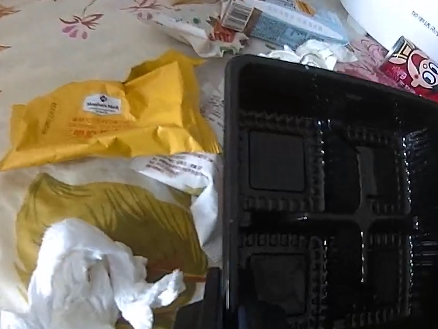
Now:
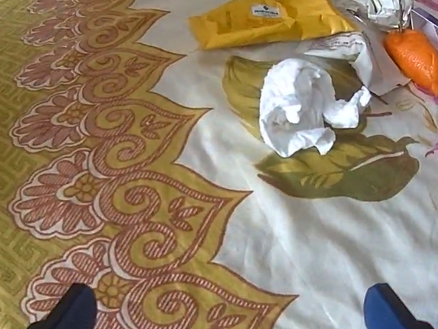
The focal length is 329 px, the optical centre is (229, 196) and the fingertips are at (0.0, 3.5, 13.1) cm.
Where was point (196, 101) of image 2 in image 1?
out of view
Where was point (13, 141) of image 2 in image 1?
out of view
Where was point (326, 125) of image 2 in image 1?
[113, 319]
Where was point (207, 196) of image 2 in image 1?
out of view
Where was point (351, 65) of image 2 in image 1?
[191, 205]
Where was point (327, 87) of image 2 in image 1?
[122, 265]
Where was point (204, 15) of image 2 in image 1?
[27, 106]
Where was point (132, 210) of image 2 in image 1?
out of view
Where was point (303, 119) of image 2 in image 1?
[75, 314]
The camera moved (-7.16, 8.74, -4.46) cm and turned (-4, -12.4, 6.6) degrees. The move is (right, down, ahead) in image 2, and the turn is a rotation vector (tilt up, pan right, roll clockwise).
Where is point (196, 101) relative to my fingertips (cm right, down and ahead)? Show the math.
Match in image 1: out of view, so can't triangulate
Estimated depth: about 20.3 cm
Right of the camera: about -2.1 cm
Down from the camera: about -6.0 cm
Offset = (right, down, depth) - fingertips = (-2.1, -6.0, 20.3) - (0.0, 3.5, 13.1) = (-2.1, -9.5, 7.2) cm
Would closing now pinch that exact spot? no
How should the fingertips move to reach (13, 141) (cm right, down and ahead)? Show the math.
Match in image 1: out of view, so can't triangulate
Estimated depth: about 18.4 cm
Right of the camera: about -14.5 cm
Down from the camera: about -3.7 cm
Offset = (right, down, depth) - fingertips = (-14.5, -3.7, 18.4) - (0.0, 3.5, 13.1) = (-14.5, -7.2, 5.3) cm
Would closing now pinch that exact spot? no
